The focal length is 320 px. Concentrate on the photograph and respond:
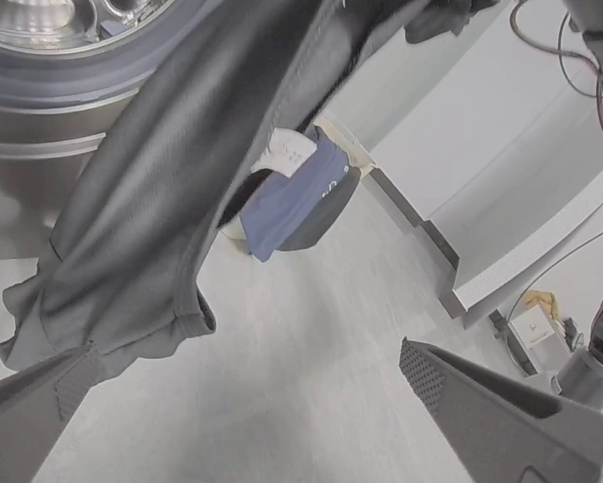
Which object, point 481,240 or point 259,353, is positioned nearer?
point 259,353

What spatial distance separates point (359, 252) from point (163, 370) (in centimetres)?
103.5

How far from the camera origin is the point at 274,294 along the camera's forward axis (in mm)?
815

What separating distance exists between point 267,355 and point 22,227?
521 mm

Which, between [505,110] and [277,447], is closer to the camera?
[277,447]

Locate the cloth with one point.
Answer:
(230, 121)

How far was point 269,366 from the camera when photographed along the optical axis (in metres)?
0.659

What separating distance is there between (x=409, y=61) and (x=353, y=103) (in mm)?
410

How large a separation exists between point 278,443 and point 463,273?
68.53 inches

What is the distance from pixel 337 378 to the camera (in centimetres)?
79.1

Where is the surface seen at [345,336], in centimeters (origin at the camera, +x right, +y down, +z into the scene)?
(12.9, 27.3, 92.9)

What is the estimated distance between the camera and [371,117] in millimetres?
1990

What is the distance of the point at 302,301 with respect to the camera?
0.882 m

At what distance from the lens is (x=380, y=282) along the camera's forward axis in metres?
1.347

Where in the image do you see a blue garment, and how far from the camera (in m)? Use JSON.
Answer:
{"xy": [292, 195], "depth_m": 0.650}

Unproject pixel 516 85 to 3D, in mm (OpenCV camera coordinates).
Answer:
(1541, -1000, 1889)

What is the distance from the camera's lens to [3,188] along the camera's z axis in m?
0.255

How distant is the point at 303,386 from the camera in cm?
69.1

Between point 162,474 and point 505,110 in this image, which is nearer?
point 162,474
